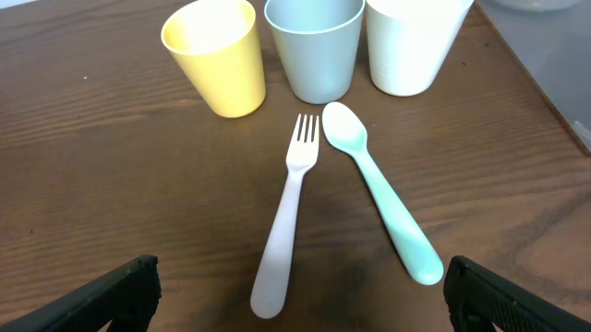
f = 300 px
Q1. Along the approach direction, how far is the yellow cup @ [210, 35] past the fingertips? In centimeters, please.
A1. 22.0cm

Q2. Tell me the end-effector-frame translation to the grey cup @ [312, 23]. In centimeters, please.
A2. 1.3cm to the right / 7.0cm up / 23.2cm forward

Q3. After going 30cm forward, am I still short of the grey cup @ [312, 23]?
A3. No

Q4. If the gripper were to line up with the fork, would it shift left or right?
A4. Left

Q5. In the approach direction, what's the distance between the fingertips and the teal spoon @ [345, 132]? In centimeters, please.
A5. 16.9cm

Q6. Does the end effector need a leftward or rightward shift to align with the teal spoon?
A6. Right

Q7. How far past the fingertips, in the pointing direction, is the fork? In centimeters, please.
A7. 6.9cm

